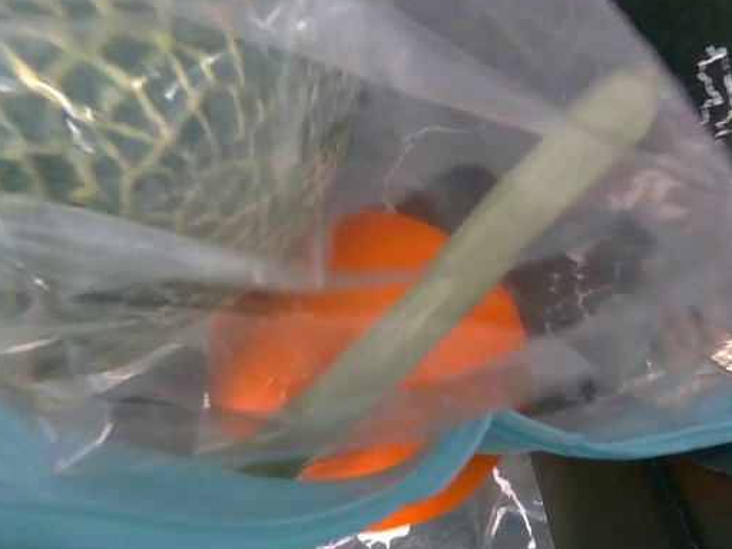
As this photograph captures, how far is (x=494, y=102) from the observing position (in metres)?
0.141

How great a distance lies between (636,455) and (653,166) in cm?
8.1

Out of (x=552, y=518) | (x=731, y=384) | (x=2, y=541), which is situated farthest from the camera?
(x=731, y=384)

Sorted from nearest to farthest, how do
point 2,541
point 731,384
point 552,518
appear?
point 2,541, point 552,518, point 731,384

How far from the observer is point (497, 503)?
0.173 m

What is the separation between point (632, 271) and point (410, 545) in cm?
11.3

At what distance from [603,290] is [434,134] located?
6.0 centimetres

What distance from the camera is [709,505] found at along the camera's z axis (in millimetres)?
66

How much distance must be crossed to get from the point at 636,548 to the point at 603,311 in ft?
0.245

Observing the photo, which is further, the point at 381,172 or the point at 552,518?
the point at 381,172

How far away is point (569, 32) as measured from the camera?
0.439 ft

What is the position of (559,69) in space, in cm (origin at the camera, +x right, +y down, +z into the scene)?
(4.7, -5.0, 13.7)

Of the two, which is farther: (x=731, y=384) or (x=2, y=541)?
(x=731, y=384)

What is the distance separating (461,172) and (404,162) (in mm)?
15

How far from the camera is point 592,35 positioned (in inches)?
5.22

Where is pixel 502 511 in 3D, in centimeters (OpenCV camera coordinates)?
(4.3, 7.4, 17.3)

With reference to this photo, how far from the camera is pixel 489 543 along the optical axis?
178 mm

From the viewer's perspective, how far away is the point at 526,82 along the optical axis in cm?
13.9

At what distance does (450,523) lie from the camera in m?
0.179

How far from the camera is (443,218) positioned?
14.9 centimetres

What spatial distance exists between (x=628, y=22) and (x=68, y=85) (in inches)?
4.67

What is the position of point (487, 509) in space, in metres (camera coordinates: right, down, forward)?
(0.038, 0.074, 0.174)

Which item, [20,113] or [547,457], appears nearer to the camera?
[20,113]
